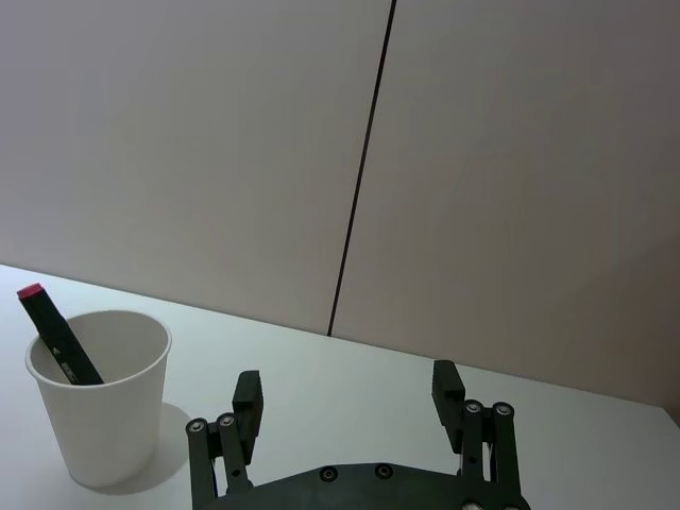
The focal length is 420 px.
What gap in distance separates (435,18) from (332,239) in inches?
9.39

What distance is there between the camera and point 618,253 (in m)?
0.43

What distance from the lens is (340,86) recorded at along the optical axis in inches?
15.95

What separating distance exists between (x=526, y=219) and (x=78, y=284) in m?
0.55

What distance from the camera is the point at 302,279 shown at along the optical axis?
50.2 centimetres

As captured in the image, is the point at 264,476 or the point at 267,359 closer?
the point at 264,476

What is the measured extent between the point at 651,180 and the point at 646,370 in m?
0.23

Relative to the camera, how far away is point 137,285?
1.772ft

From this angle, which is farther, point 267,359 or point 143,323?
point 267,359

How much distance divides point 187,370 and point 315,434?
0.15 metres

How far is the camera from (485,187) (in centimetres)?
42.4

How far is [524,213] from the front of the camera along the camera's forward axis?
42.8 centimetres

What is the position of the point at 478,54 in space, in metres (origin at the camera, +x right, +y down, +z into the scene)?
(0.127, -0.181, 0.375)

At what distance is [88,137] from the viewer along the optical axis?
18.36 inches

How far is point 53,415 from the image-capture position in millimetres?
279

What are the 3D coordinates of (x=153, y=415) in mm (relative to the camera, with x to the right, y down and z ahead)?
(-139, 121, 314)

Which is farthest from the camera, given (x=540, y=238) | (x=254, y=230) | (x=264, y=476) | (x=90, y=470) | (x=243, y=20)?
(x=254, y=230)

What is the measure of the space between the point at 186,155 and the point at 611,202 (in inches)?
17.43

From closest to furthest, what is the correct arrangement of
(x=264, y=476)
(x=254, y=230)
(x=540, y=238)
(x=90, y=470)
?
(x=90, y=470)
(x=264, y=476)
(x=540, y=238)
(x=254, y=230)

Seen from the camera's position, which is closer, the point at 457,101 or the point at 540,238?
the point at 457,101

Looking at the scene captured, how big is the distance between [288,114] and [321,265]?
0.561 feet

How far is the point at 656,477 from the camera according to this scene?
41.7cm

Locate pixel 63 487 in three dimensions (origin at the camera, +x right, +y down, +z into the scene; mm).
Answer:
(-209, 177, 316)
